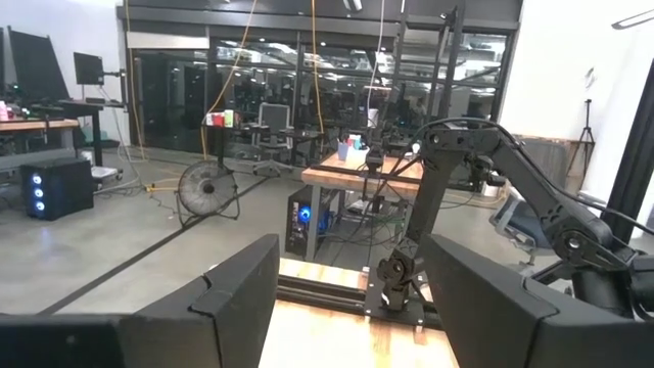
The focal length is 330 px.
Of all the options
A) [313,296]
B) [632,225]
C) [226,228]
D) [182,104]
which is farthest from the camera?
[182,104]

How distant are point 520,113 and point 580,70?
0.797m

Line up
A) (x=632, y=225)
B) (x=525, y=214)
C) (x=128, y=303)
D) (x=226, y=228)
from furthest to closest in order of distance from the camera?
(x=226, y=228) > (x=525, y=214) > (x=128, y=303) > (x=632, y=225)

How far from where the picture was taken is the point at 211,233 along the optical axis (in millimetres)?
3024

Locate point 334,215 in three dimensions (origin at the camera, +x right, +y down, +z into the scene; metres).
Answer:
(0.049, 0.243, 2.887)

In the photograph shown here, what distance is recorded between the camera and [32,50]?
323.0 centimetres

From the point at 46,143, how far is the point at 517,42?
5515mm

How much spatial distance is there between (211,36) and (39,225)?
3.229 m

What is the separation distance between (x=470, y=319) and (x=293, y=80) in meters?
5.007

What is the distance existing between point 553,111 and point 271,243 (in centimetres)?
516.8

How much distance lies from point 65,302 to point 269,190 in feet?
8.920

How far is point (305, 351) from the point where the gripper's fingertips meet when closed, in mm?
566

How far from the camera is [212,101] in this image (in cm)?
490.1

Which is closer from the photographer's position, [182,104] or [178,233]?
[178,233]

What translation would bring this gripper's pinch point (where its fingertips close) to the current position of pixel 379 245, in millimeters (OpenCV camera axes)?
(400, 456, 2574)

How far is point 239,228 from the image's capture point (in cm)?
321.0

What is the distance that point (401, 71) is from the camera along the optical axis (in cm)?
453.8

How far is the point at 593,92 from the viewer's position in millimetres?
3973

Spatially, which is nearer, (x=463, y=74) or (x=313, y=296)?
(x=313, y=296)

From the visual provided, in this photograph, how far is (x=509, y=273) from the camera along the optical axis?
0.078 meters

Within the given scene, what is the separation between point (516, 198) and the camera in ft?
7.412

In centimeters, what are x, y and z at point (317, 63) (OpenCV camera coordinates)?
(-16.8, -176.5, 472.9)

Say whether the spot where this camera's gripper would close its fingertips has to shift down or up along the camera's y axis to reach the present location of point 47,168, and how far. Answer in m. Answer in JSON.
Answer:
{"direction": "up", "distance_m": 0.185}

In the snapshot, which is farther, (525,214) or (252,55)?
(252,55)

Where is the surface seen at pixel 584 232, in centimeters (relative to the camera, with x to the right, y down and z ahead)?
(34.2, 6.1, 43.9)

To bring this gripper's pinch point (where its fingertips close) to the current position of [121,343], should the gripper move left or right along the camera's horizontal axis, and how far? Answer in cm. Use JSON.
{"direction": "left", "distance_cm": 3.2}

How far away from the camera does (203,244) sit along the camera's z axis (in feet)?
9.224
